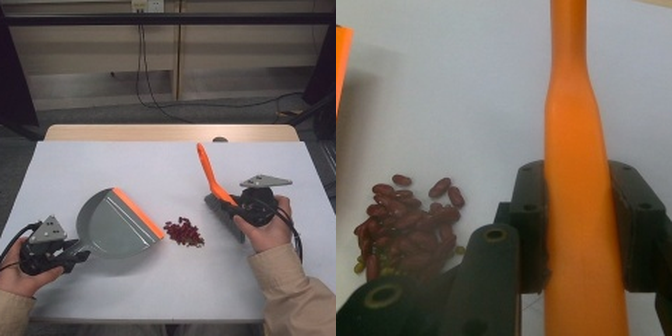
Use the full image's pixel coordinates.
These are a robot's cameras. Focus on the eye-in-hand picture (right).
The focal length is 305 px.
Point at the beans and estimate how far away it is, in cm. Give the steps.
Pixel: (407, 224)
Endpoints: (356, 228), (452, 228)
Apparent size = 452 - 356 = 96 px
Real size ≈ 5.6 cm
Depth = focal length · real size / apparent size = 305 · 5.6 / 96 = 17.8 cm
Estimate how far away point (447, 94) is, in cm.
25.3
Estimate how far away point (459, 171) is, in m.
0.206
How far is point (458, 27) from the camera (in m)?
0.313
